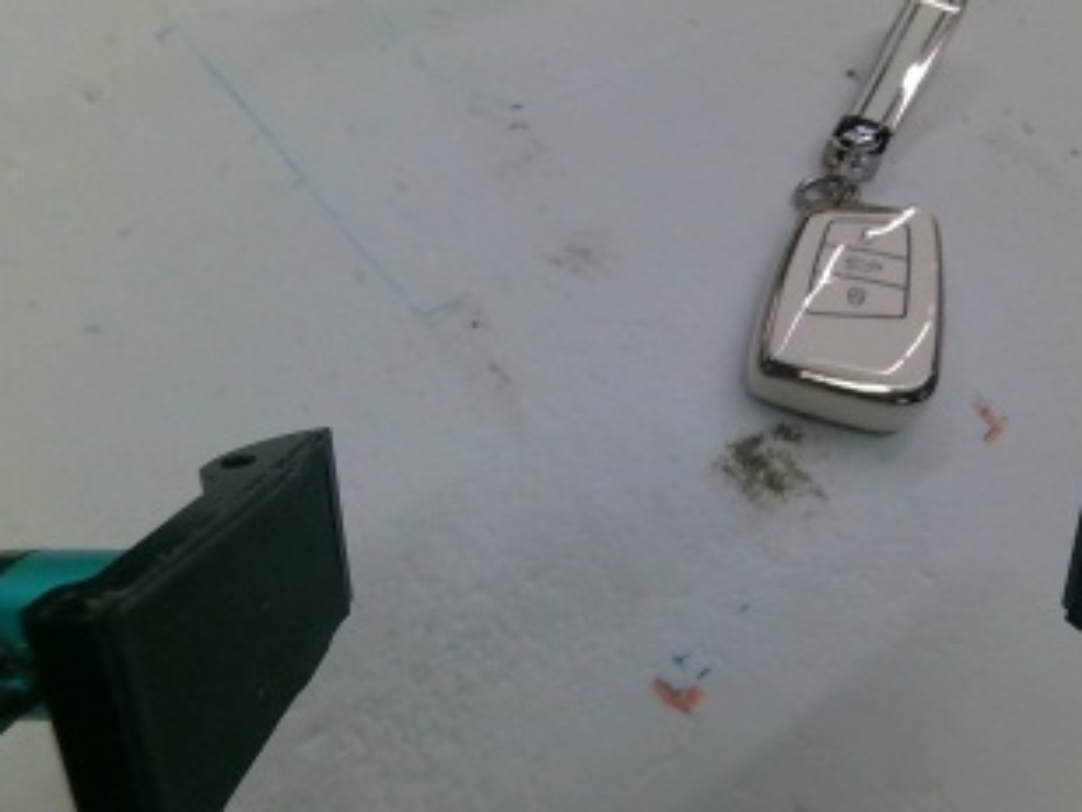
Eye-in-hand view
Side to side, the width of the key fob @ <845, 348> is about 4 centimeters.
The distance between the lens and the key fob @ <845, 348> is 17 centimeters.
